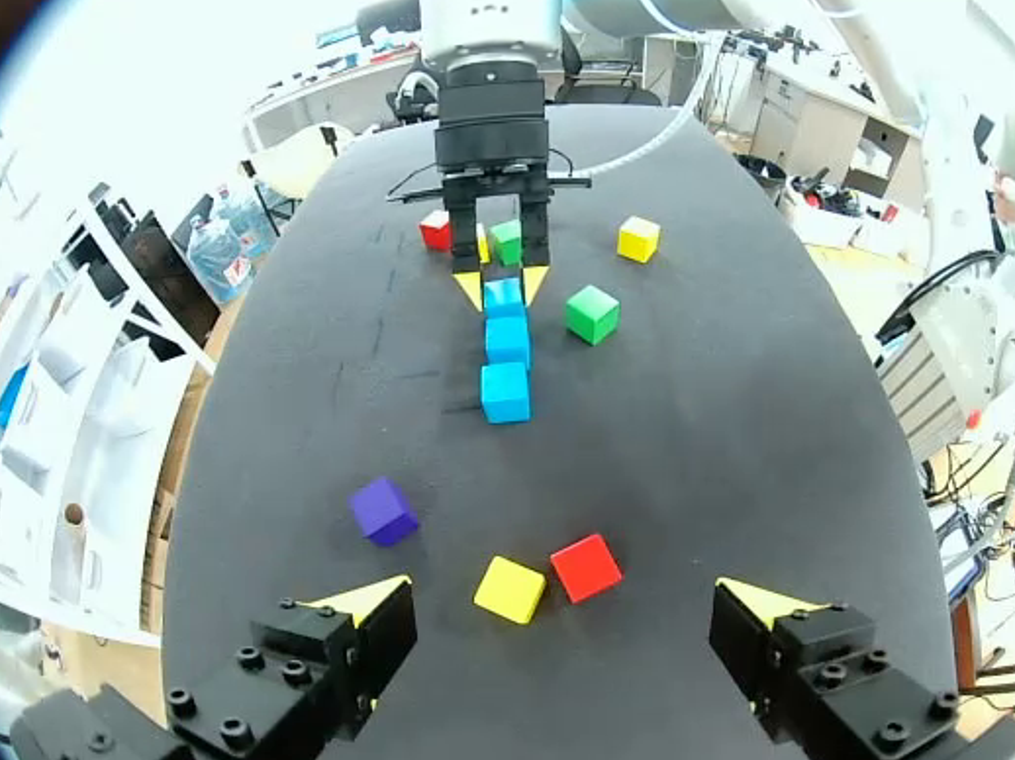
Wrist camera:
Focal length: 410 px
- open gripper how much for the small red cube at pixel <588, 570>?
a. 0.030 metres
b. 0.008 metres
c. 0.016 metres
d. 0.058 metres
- a
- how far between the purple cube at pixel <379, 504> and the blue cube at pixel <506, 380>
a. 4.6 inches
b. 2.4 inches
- a
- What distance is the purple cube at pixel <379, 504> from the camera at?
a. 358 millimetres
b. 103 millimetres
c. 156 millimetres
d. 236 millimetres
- d
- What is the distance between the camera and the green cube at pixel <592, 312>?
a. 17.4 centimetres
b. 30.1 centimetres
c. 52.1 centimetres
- b
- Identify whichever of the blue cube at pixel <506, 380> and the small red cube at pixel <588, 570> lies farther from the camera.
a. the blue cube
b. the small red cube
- a
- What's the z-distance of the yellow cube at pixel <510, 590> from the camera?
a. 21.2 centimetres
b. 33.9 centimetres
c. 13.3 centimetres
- a
